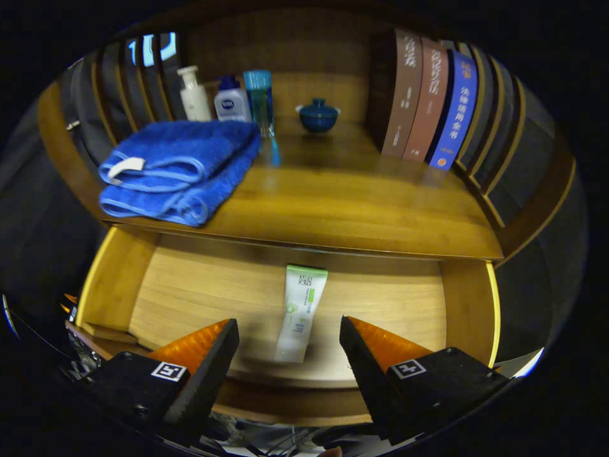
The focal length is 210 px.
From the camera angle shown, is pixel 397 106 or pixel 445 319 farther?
pixel 445 319

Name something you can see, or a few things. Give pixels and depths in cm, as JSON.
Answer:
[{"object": "countertop", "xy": [342, 203], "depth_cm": 21.4}]

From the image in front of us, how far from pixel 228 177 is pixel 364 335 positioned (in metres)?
0.210

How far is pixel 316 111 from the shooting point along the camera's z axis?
0.277m

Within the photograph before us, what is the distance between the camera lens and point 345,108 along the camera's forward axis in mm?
353

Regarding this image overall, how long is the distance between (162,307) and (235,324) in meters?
0.211

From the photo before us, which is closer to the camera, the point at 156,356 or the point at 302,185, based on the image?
the point at 156,356

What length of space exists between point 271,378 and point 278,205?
24.4 centimetres

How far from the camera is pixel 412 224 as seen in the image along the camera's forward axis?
0.646 feet

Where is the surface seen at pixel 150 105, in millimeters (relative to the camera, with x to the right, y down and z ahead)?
(-256, -249, 215)

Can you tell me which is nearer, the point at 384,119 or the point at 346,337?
the point at 346,337

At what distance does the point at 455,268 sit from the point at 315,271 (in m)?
0.215

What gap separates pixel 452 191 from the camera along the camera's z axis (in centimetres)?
23.8

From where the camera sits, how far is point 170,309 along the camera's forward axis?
238 millimetres

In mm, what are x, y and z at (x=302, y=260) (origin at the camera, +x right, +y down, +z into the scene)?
(-2, 54, 302)

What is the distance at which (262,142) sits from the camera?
30.9 cm

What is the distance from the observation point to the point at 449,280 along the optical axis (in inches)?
10.13

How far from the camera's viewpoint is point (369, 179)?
0.244 meters
